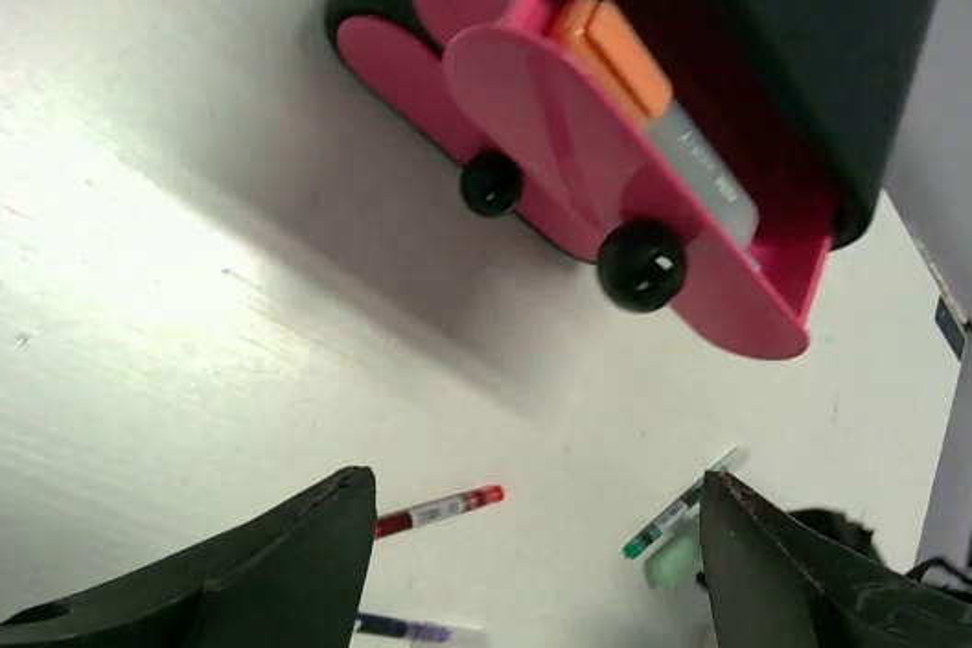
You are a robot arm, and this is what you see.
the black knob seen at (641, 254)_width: 2.9 cm
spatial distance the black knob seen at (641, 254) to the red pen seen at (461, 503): 19.4 cm
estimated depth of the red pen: 37.8 cm
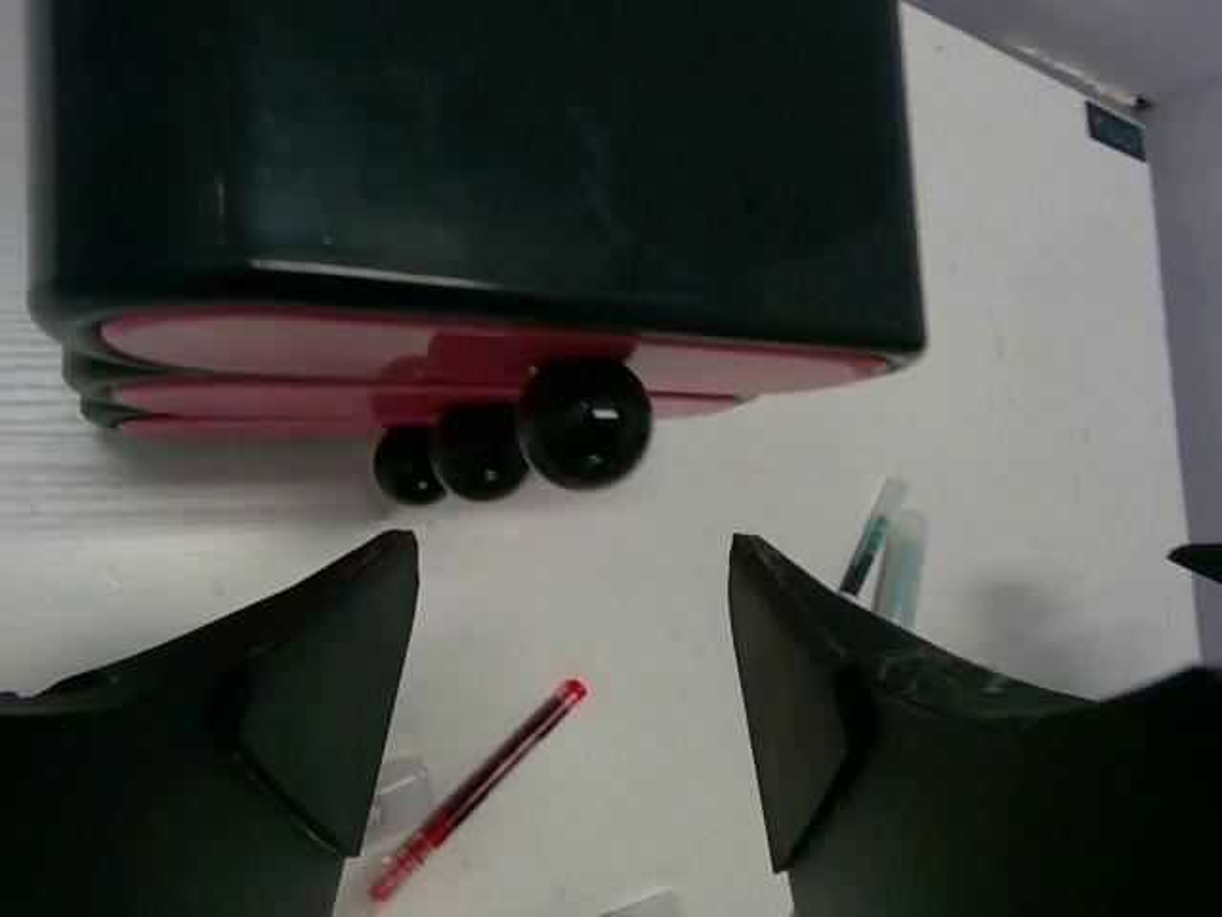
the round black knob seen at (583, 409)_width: 2.8 cm
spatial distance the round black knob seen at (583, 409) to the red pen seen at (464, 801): 20.9 cm
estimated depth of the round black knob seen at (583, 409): 15.6 cm
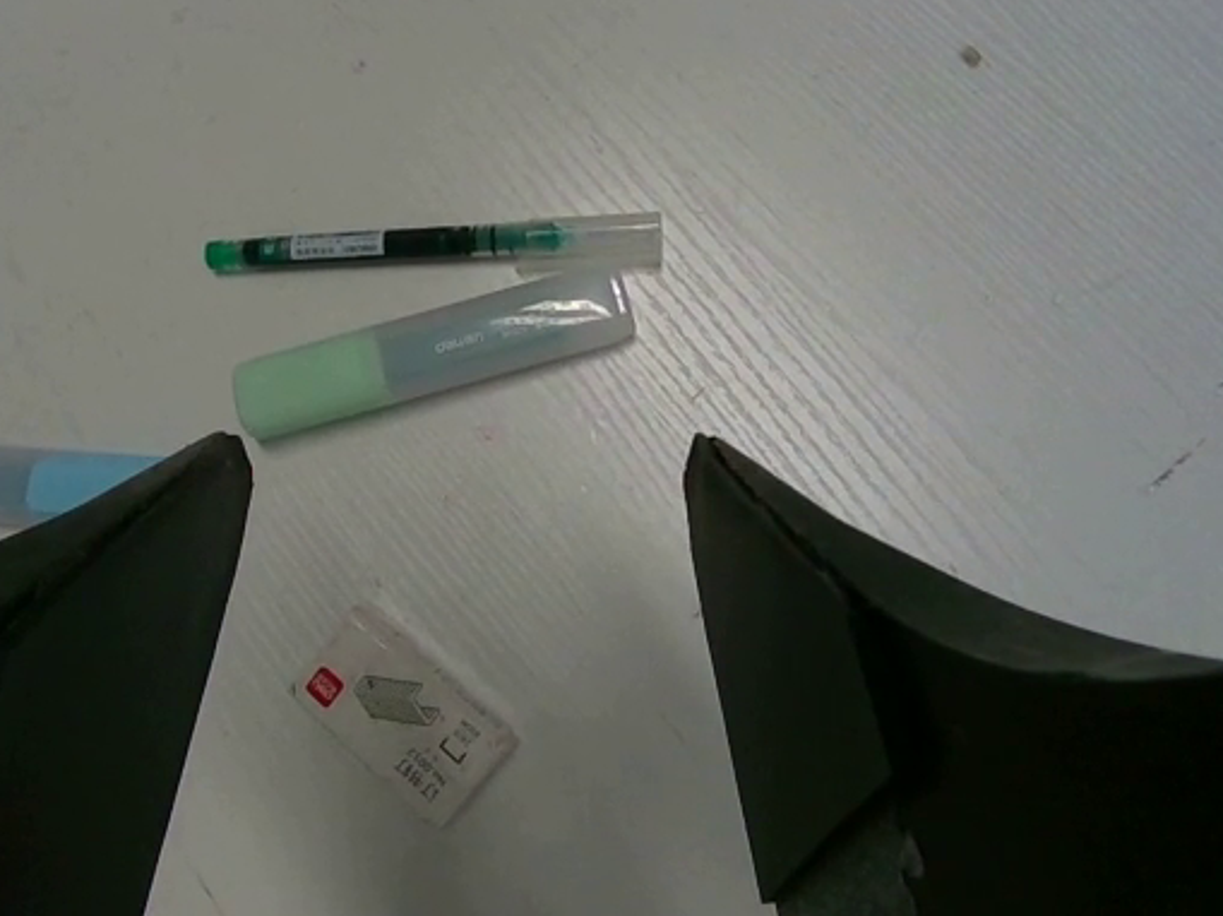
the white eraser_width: 3.2 cm
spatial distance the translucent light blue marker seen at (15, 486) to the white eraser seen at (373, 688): 13.1 cm
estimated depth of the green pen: 27.8 cm
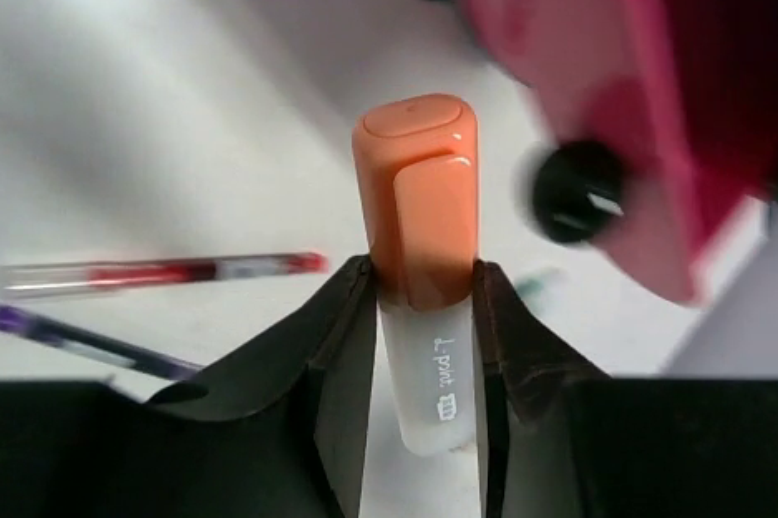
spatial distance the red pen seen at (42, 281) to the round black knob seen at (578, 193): 21.0 cm
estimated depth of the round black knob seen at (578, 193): 17.3 cm
